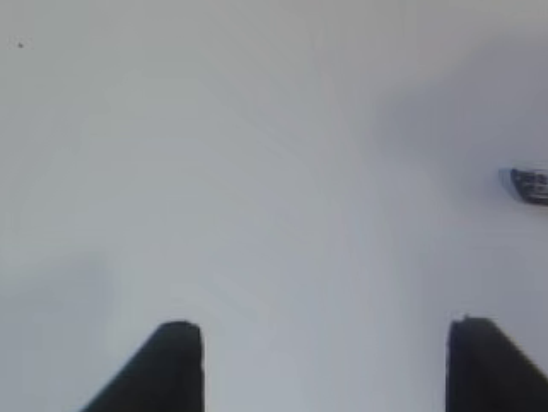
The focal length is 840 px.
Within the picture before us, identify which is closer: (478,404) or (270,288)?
(478,404)

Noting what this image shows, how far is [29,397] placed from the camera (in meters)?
0.330

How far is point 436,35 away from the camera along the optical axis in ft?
1.119

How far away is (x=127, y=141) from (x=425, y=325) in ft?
0.464

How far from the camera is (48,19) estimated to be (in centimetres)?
36.6

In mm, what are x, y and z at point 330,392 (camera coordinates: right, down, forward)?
(21, 69, 315)

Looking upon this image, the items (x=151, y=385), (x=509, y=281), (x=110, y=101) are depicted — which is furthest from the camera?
(x=110, y=101)

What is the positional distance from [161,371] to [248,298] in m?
0.226

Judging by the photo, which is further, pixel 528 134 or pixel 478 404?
pixel 528 134

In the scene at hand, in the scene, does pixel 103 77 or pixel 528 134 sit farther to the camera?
pixel 103 77

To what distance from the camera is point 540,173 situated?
32.0cm

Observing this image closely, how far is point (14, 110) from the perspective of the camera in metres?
0.358

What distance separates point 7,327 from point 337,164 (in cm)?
14.4

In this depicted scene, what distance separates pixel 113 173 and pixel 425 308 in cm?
13.6

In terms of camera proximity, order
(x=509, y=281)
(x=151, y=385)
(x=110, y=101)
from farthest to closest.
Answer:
(x=110, y=101) > (x=509, y=281) > (x=151, y=385)

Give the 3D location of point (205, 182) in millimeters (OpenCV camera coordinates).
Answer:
(-28, -10, 340)

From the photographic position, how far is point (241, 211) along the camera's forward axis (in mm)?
335

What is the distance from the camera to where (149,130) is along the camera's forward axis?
34.8 cm

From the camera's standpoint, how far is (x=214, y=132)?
34.4cm

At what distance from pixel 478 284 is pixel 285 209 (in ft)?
0.262

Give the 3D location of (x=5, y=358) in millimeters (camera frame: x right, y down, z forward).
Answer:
(-103, 58, 335)

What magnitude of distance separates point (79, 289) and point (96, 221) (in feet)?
0.091

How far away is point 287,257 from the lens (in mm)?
329
